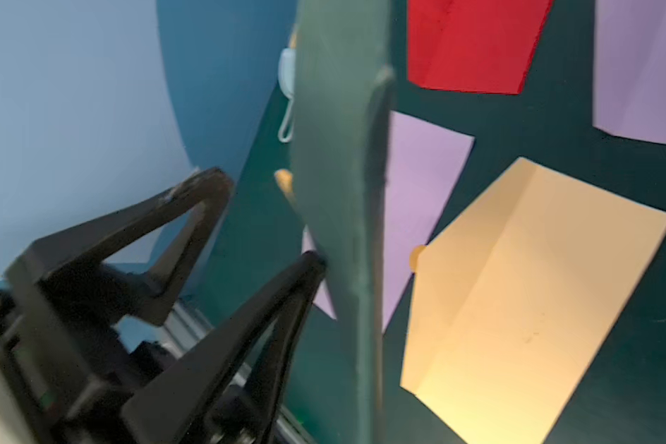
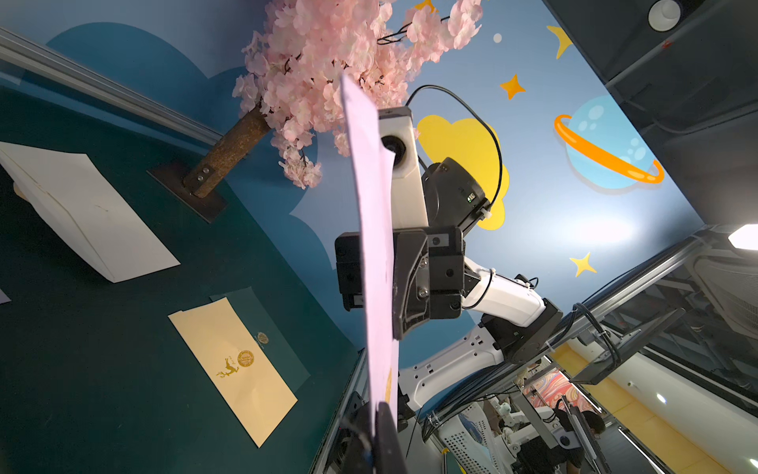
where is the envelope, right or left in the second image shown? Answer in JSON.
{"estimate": "left"}
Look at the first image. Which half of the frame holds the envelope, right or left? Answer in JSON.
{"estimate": "right"}
